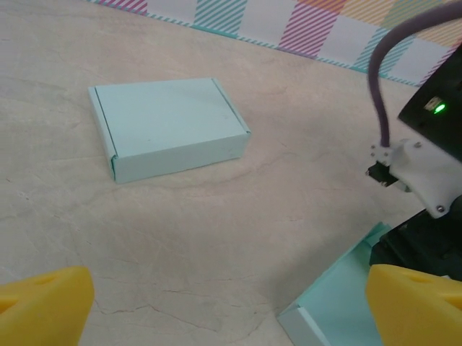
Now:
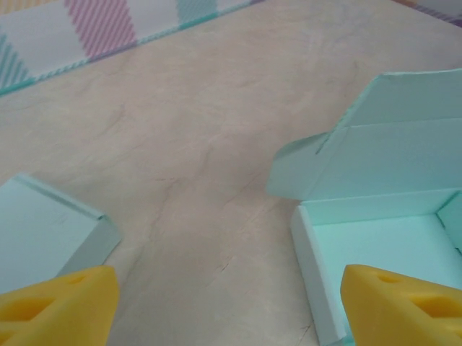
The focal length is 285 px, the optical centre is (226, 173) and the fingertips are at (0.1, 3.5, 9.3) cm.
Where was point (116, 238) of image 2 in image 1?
[239, 153]
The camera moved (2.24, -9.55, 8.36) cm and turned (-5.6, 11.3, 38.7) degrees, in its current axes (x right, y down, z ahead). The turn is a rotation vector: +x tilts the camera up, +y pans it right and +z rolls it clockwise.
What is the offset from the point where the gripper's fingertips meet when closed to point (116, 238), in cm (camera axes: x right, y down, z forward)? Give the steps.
Same point in image 1: (239, 153)
Lens distortion: small
Without the rotation = (239, 153) rotated by (5.6, -11.3, -38.7) degrees = (161, 141)
Parallax in y = 141 - 238 = -97 px
Pixels from centre = 141 - 173 = -32 px
Depth = (focal length · move down - pixels from centre · move ahead) / parallax = (285 · (-9.55) - (-32) · 8.36) / (-97) = (-2721.75 - (-267.52)) / (-97) = -2454.23 / (-97) = 25.3 cm
Right of the camera = (x - centre x) · depth / focal length = (116 - 226) · 25.3 / 285 = -9.8 cm
Down from the camera = (y - centre y) · depth / focal length = (238 - 173) · 25.3 / 285 = 5.8 cm
Offset = (right, down, depth) - fingertips = (-9.8, 5.8, 25.3) - (0.1, 3.5, 9.3) = (-9.9, 2.3, 16.0) cm
Would the fingertips close on that exact spot? no
